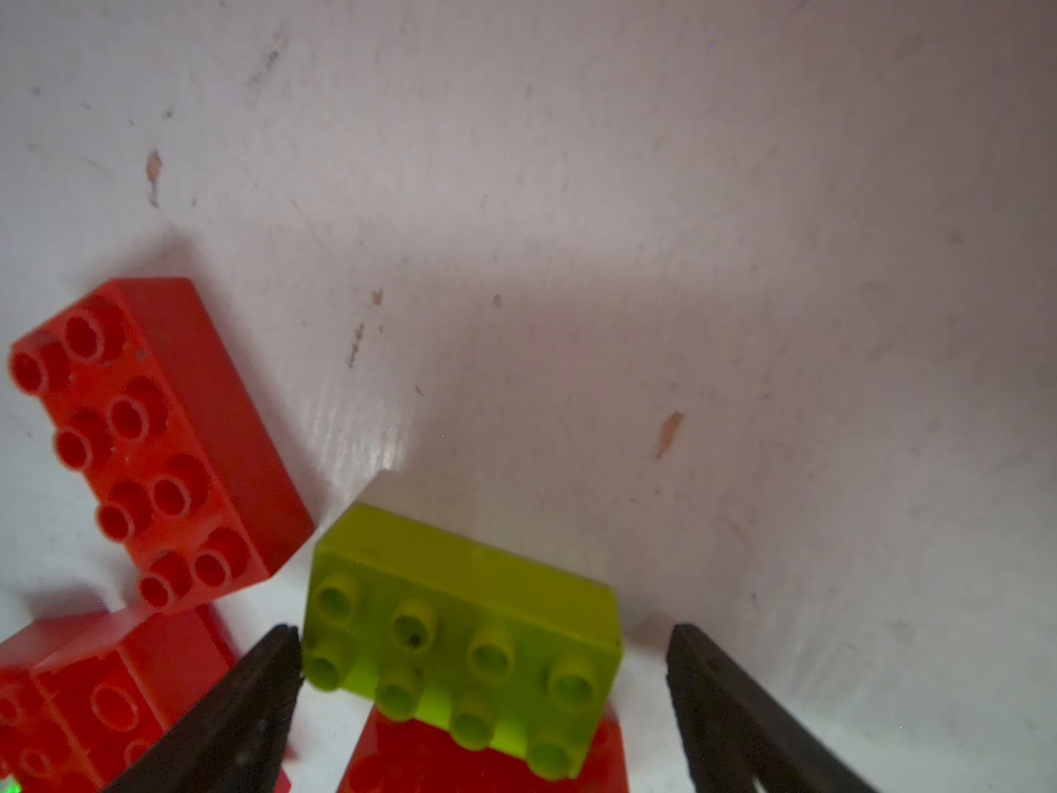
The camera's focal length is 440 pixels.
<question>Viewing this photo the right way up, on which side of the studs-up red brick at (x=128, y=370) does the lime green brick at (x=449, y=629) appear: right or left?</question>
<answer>right</answer>
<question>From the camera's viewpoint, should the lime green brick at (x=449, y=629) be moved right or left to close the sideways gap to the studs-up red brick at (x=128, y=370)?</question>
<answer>left</answer>
